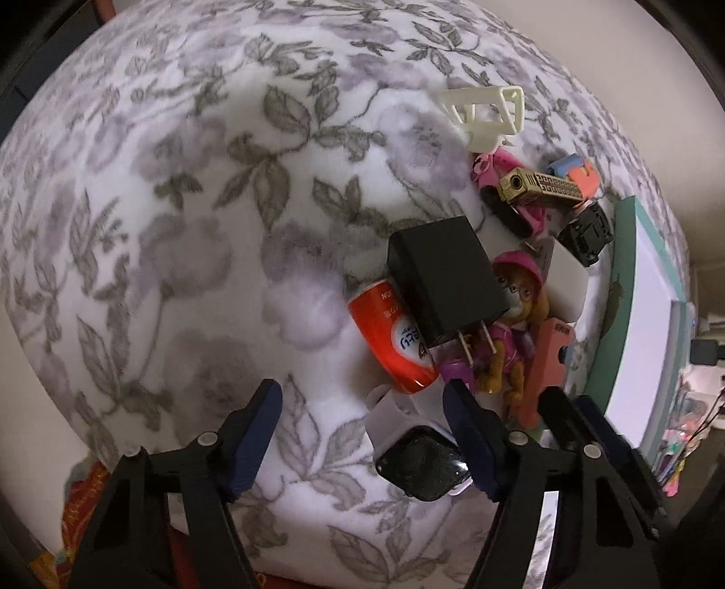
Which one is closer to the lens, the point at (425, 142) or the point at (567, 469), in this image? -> The point at (567, 469) is closer to the camera.
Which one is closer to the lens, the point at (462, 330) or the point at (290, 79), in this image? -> The point at (462, 330) is closer to the camera.
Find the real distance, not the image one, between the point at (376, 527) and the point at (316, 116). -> Just about 261 mm.
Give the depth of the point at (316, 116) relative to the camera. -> 144 mm or so.
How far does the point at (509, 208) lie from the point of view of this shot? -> Its depth is about 147 mm.
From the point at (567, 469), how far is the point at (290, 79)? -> Looks like 256 mm.
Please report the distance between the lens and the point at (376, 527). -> I'd say 135 mm.
